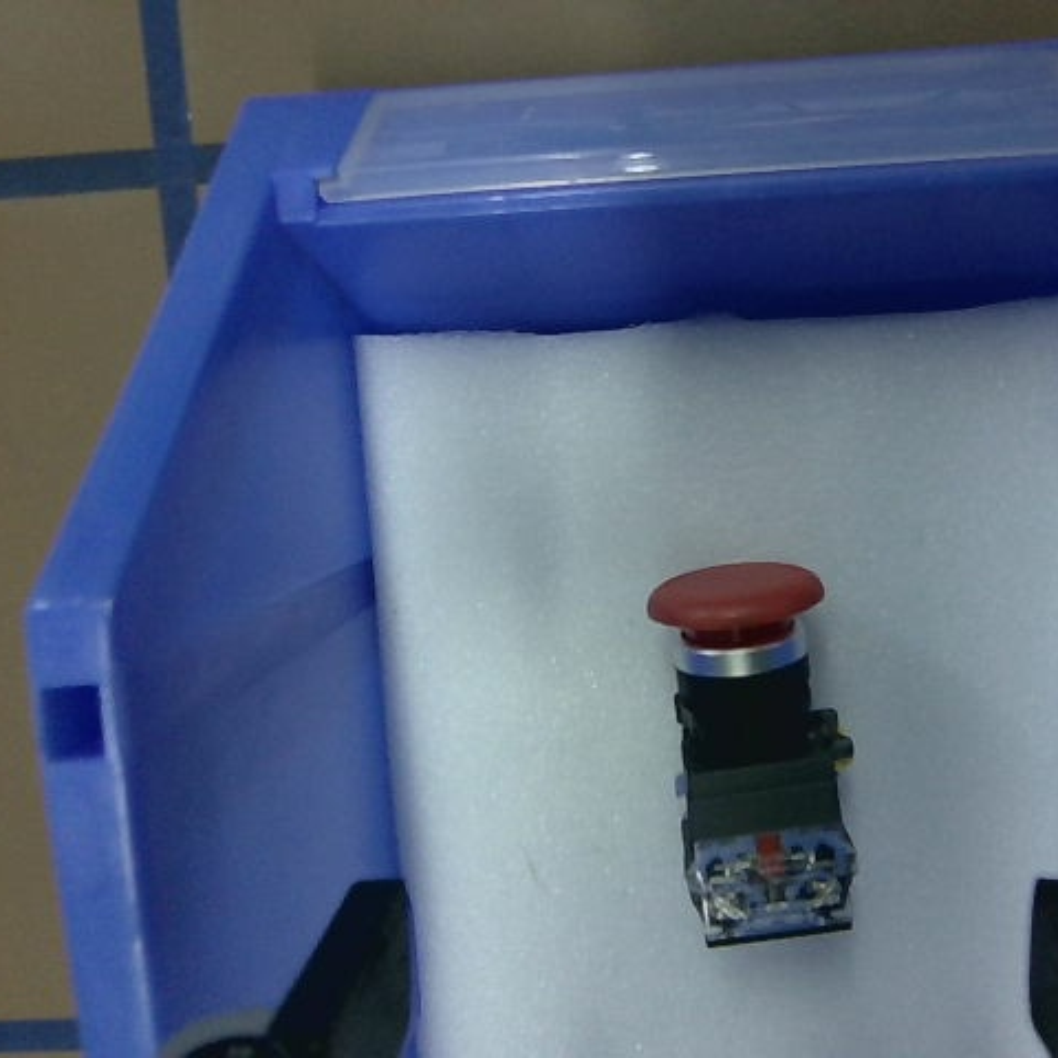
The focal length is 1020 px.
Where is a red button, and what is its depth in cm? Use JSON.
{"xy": [743, 605], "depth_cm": 20.8}
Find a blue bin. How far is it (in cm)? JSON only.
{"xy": [199, 618], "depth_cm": 16.3}
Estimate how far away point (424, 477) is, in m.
0.242
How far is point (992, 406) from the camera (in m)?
0.238
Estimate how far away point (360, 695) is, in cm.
23.4
